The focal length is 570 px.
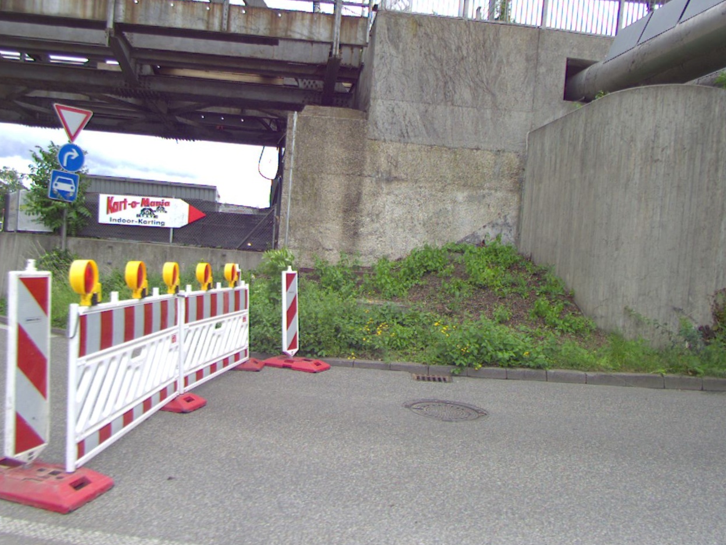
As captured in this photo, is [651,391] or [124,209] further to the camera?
[124,209]

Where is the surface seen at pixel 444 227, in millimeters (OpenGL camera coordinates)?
(1793, 983, -13182)

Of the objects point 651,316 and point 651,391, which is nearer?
point 651,391

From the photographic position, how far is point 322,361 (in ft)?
25.5

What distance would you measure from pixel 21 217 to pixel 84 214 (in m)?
2.23

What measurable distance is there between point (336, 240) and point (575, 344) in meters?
5.91

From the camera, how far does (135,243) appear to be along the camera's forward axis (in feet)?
40.0

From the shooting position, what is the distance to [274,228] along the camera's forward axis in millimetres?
12698

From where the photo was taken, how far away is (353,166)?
12.8 m

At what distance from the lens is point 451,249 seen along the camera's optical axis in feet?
39.5

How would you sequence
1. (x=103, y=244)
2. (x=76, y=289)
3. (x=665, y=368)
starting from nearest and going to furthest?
1. (x=665, y=368)
2. (x=76, y=289)
3. (x=103, y=244)

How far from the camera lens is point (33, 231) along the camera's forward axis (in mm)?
12340

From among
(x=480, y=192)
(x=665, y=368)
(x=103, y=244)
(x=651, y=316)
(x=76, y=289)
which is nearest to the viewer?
(x=665, y=368)

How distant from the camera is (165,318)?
501 cm

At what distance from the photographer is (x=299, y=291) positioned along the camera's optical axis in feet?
31.9

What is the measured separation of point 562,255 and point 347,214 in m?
4.46

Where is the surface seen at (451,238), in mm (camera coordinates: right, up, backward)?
(1939, 729, -13158)

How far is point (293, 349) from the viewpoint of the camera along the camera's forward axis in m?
8.02

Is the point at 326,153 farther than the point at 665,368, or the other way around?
the point at 326,153

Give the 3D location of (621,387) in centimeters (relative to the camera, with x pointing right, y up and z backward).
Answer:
(316, -136, -756)

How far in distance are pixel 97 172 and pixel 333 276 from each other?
1791 cm

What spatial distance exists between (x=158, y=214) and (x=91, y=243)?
1615 mm

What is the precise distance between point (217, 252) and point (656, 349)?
840 cm
